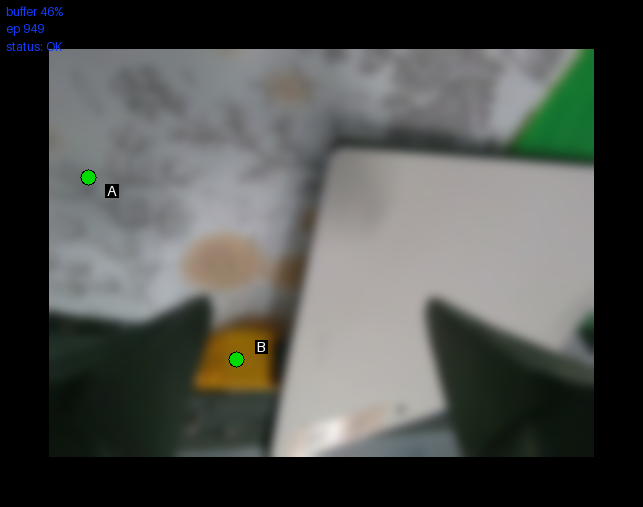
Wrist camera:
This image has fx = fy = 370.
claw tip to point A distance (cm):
9.9
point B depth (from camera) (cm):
21.1
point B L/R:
left
